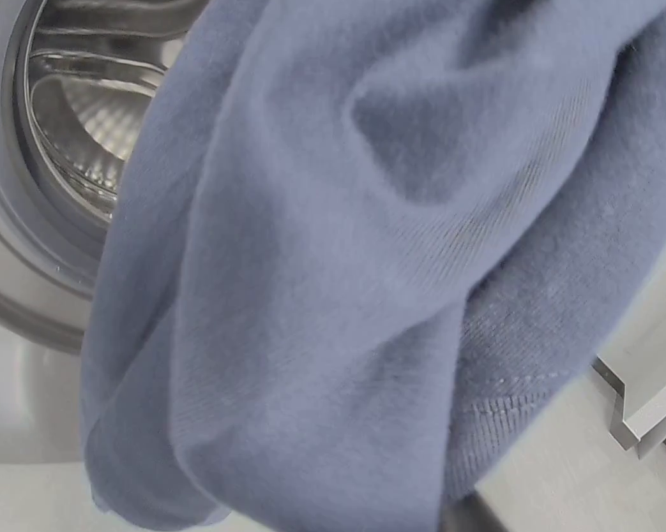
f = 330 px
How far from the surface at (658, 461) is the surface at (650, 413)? 61.7cm.
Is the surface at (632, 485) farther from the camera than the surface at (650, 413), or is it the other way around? The surface at (650, 413).
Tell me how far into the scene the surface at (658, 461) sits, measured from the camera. 115.0cm.
